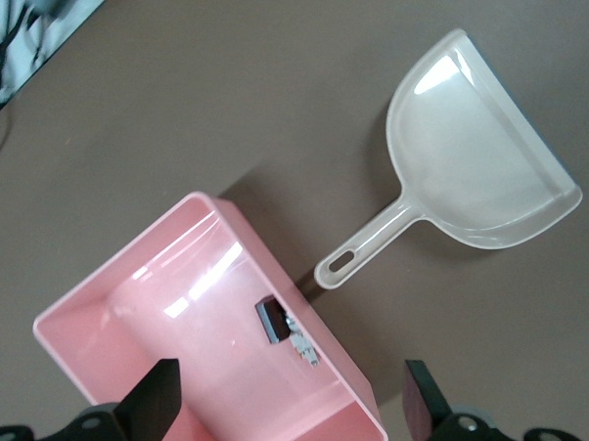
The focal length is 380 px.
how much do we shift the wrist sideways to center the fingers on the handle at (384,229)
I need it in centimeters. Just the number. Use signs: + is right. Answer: 8.9
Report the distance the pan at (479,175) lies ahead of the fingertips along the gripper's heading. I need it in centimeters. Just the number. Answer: 27.9
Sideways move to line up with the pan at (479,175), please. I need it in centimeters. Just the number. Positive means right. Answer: 19.7
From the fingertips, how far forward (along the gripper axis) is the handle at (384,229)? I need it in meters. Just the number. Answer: 0.286
